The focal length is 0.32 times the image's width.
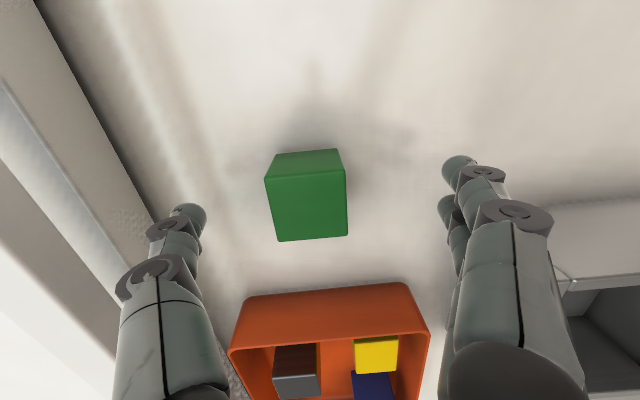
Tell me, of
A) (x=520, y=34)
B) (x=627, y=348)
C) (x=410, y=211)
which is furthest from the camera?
(x=627, y=348)

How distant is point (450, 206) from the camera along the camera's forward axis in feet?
0.39

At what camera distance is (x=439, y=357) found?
0.28 meters

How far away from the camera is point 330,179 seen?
117mm

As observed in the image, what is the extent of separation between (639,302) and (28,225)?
0.41 meters

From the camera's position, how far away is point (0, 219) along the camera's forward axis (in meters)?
0.08

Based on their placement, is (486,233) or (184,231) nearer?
(486,233)

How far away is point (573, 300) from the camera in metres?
0.23

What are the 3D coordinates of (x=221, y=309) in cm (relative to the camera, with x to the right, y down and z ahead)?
(-9.9, 11.0, 22.7)

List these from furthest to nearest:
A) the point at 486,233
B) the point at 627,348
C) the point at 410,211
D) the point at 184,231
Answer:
the point at 627,348
the point at 410,211
the point at 184,231
the point at 486,233

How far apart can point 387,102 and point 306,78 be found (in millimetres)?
51

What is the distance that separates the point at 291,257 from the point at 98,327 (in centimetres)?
12.1

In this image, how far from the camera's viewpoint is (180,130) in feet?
0.48

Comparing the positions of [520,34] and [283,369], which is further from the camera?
[283,369]

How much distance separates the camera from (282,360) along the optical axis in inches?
7.50

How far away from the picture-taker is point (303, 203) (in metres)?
0.12

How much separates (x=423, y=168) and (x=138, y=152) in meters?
0.20

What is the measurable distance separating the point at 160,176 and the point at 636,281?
0.29 metres

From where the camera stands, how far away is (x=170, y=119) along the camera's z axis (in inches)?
5.58

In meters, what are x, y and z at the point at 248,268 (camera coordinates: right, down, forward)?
(-0.064, 0.061, 0.202)

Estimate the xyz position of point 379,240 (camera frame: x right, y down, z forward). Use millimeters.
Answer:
(50, 34, 191)

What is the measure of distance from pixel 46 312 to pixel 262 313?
131 mm

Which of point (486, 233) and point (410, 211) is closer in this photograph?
point (486, 233)
